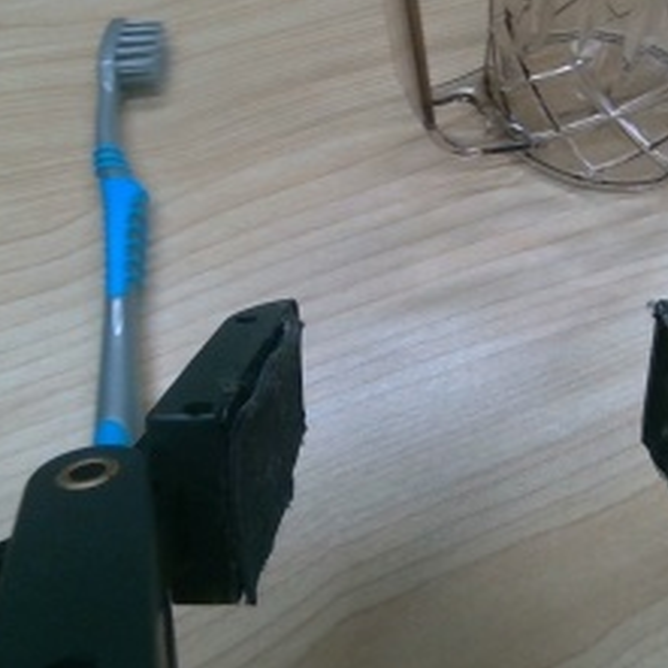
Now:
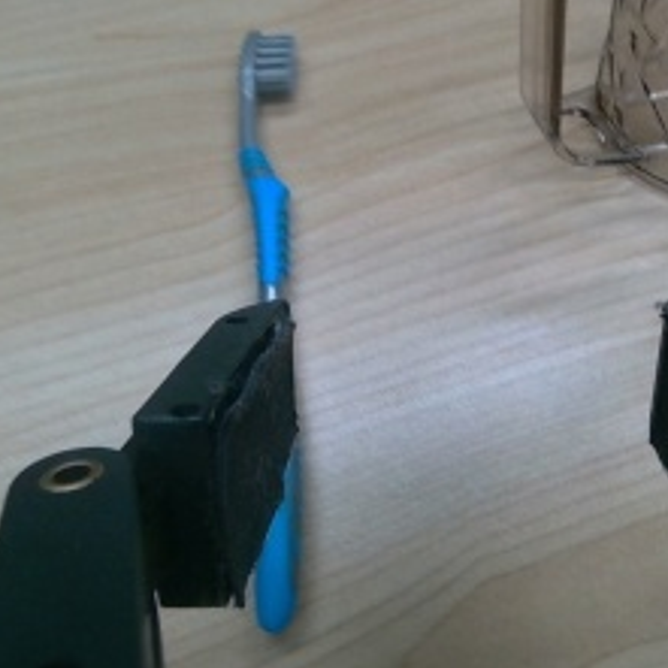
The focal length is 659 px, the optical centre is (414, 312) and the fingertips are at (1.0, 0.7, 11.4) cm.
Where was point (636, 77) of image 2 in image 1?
[515, 60]
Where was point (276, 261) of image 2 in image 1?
[126, 271]
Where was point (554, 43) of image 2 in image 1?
[411, 32]
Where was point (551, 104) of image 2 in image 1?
[420, 93]
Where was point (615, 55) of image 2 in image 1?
[496, 39]
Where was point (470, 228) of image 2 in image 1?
[348, 226]
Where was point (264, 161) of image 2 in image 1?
[122, 161]
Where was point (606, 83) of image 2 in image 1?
[491, 67]
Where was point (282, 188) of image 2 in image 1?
[139, 190]
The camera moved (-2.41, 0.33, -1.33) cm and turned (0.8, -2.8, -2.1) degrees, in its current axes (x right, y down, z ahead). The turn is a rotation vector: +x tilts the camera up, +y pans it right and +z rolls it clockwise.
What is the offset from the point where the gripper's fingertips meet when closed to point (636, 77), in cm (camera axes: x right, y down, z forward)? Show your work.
Same point in image 1: (515, 60)
Lens distortion: small
With the camera's turn undone = (515, 60) rotated by (-0.8, 2.8, 2.1) degrees = (557, 73)
Parallax in x = 557 − 636 = -79 px
Pixels from centre = 557 − 414 = 143 px
Depth = (focal length × move right − pixels from centre × move ahead) ÷ parallax = (659 × (-2.41) − 143 × (-1.33)) ÷ (-79) = (-1588.19 − (-190.19)) ÷ (-79) = -1398 ÷ (-79) = 17.7 cm
Right of the camera = (x − centre x) × depth ÷ focal length = (636 − 414) × 17.7 ÷ 659 = 6.0 cm
Down from the camera = (y − centre y) × depth ÷ focal length = (77 − 312) × 17.7 ÷ 659 = -6.3 cm
Offset = (right, down, depth) − fingertips = (6.0, -6.3, 17.7) − (1.0, 0.7, 11.4) = (5.0, -7.0, 6.3) cm
If I closed now, would that point be between the fingertips? no
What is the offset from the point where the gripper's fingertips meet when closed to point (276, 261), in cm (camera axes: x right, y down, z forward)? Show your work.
Same point in image 1: (126, 271)
Lens distortion: small
With the camera's turn undone = (126, 271) rotated by (-0.8, 2.8, 2.1) degrees = (165, 271)
Parallax in x = 165 − 276 = -111 px
Pixels from centre = 165 − 414 = -249 px
Depth = (focal length × move right − pixels from centre × move ahead) ÷ parallax = (659 × (-2.41) − (-249) × (-1.33)) ÷ (-111) = (-1588.19 − 331.17) ÷ (-111) = -1919.36 ÷ (-111) = 17.3 cm
Right of the camera = (x − centre x) × depth ÷ focal length = (276 − 414) × 17.3 ÷ 659 = -3.6 cm
Down from the camera = (y − centre y) × depth ÷ focal length = (261 − 312) × 17.3 ÷ 659 = -1.3 cm
Offset = (right, down, depth) − fingertips = (-3.6, -1.3, 17.3) − (1.0, 0.7, 11.4) = (-4.6, -2.0, 5.9) cm
If I closed now, would that point be between the fingertips? no
